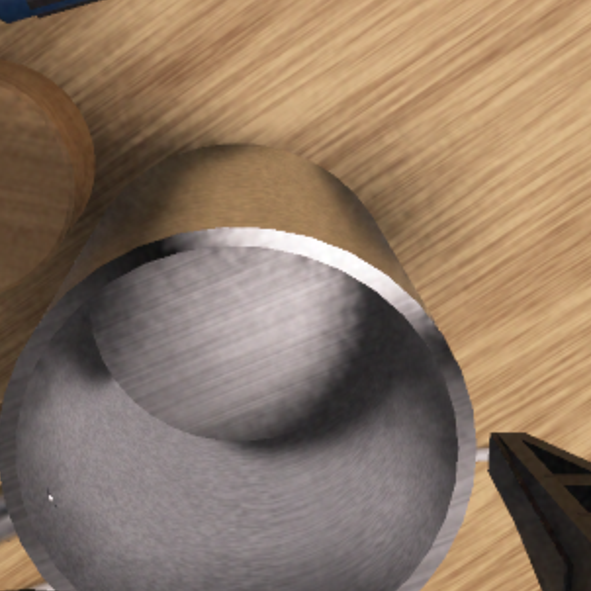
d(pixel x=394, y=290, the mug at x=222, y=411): 10 centimetres.
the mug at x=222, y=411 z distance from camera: 25 centimetres.
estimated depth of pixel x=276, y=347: 24 centimetres.
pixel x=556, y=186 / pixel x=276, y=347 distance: 8 centimetres.
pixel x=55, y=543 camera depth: 17 centimetres.
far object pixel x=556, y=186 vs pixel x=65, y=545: Pixel x=556, y=186.
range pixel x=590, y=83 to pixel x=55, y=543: 16 centimetres.
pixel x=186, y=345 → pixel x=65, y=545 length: 7 centimetres.
